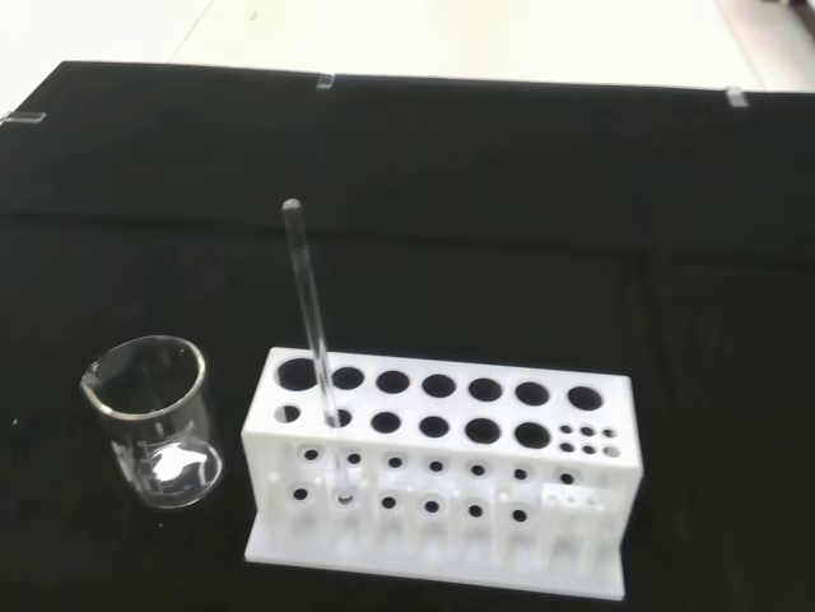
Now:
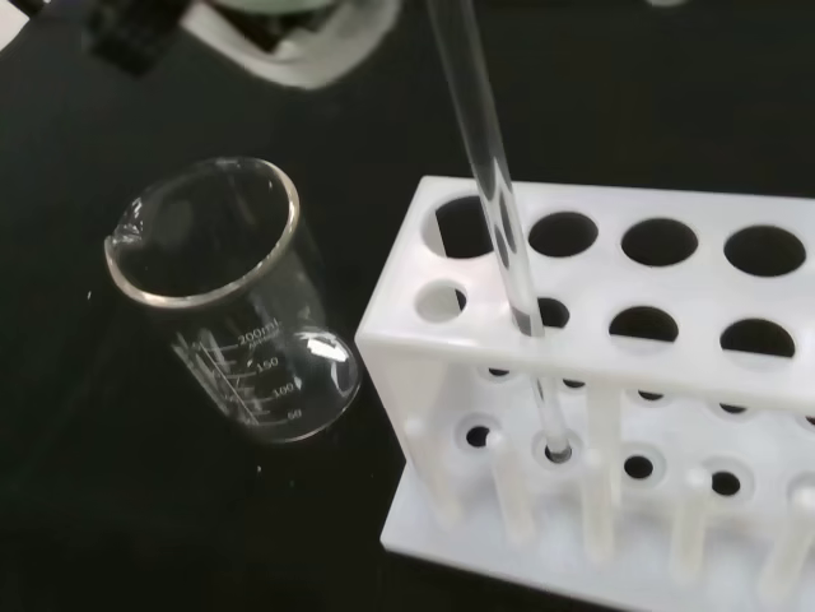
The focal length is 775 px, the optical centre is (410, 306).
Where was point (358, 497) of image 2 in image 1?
[228, 535]
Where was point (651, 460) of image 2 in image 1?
[395, 499]
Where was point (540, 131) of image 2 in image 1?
[328, 311]
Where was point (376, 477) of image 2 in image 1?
[238, 522]
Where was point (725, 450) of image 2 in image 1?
[431, 490]
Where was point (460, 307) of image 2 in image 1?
[297, 416]
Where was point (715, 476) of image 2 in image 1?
[426, 503]
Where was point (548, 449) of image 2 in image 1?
[340, 497]
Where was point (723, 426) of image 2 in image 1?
[431, 478]
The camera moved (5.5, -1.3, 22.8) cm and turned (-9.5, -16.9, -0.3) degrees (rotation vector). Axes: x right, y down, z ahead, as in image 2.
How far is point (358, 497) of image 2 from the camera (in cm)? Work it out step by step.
Same point in image 1: (228, 535)
Lens distortion: small
Corrected for the turn = (228, 535) rotated by (9.5, 16.9, 0.3) degrees = (462, 396)
Parallax in x = 462 - 358 = 104 px
Pixels from centre = 462 - 410 = 52 px
Depth = (focal length · move right - pixels from centre · move ahead) / parallax = (775 · 5.5 - 52 · 22.8) / 104 = (4262.5 - 1185.6) / 104 = 3076.9 / 104 = 29.6 cm
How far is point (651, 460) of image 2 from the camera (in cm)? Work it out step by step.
Same point in image 1: (395, 499)
Lens distortion: small
Corrected for the turn = (395, 499) rotated by (9.5, 16.9, 0.3) degrees = (626, 371)
Parallax in y = 371 - 460 = -89 px
Pixels from centre = 371 - 306 = 65 px
Depth = (focal length · move down - pixels from centre · move ahead) / parallax = (775 · (-1.3) - 65 · 22.8) / (-89) = (-1007.5 - 1482) / (-89) = -2489.5 / (-89) = 28.0 cm
